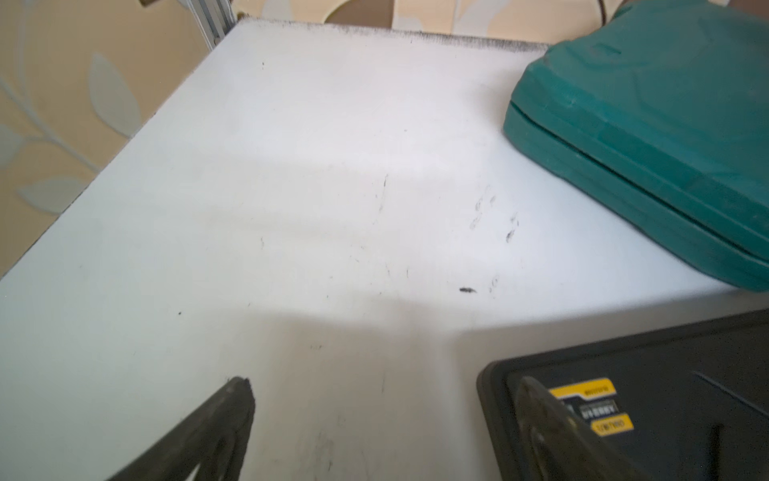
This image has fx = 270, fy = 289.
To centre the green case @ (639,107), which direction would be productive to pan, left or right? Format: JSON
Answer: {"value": "right"}
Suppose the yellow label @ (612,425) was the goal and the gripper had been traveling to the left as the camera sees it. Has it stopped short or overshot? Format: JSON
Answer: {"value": "overshot"}
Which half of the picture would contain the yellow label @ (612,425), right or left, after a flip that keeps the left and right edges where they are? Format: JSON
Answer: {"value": "right"}
